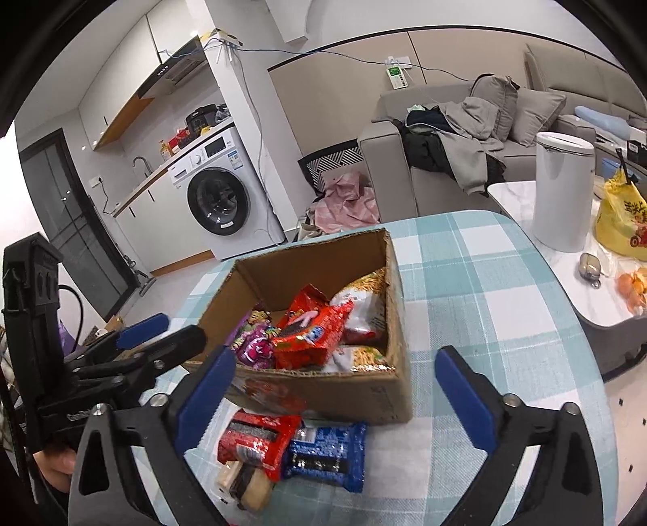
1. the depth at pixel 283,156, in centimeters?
164.7 cm
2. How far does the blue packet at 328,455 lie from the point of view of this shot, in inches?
7.1 in
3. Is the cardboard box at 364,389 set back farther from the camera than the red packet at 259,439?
no
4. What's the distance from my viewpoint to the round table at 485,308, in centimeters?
27.1 cm
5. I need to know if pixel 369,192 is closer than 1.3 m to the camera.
no
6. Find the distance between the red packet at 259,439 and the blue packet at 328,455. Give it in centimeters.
6.5 cm
